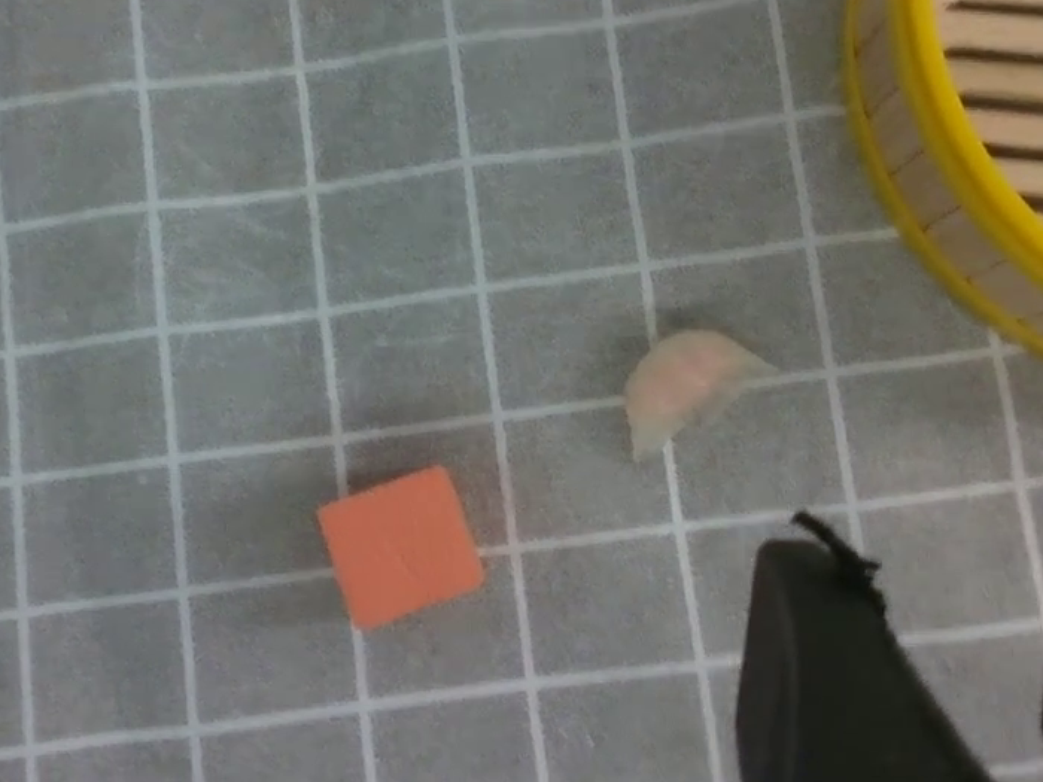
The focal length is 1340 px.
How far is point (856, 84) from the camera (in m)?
0.386
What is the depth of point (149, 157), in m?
0.413
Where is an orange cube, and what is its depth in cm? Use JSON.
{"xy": [394, 528], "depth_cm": 35.9}
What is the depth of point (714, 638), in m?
0.382
